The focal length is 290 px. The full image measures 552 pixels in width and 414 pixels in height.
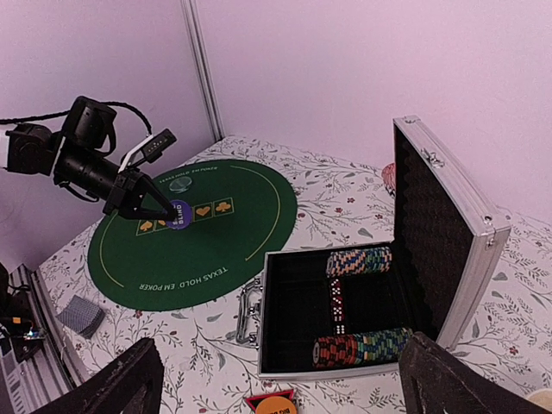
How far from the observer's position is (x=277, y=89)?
0.723m

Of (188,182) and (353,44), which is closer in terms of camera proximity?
(353,44)

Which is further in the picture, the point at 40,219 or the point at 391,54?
the point at 40,219

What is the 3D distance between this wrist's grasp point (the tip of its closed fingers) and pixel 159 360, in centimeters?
4.7

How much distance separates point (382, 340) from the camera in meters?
0.304

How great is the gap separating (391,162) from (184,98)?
2.041ft

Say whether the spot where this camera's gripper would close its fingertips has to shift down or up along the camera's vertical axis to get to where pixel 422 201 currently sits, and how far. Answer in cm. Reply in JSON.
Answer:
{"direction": "up", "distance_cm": 5.7}

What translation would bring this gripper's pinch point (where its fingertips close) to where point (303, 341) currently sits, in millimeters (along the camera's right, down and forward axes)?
(31, 120, 253)

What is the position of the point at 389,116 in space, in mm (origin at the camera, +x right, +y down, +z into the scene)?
(237, -187, 574)

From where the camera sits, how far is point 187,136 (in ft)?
2.898

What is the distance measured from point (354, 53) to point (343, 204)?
12.52 inches

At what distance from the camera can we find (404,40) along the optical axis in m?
0.461

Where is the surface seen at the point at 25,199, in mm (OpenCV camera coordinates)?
(-614, -13, 534)

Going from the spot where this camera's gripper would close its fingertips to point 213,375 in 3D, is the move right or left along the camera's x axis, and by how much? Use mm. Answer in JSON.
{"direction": "left", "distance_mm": 85}

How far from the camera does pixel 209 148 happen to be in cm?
88.4

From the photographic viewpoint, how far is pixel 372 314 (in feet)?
1.217

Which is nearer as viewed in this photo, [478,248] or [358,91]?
[478,248]

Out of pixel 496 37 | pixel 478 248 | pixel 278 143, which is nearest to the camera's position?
pixel 478 248

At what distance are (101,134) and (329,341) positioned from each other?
0.408 metres

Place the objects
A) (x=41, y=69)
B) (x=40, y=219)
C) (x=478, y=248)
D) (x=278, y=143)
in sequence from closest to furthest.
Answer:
(x=478, y=248) < (x=41, y=69) < (x=40, y=219) < (x=278, y=143)

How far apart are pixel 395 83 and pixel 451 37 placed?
0.501 feet

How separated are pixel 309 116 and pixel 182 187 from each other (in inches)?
14.36

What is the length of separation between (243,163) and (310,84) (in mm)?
269

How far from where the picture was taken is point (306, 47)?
598 mm

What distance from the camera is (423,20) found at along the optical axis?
412 millimetres

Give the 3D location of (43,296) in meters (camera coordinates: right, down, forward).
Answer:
(-0.503, 0.196, 0.473)

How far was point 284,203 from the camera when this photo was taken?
0.605 meters
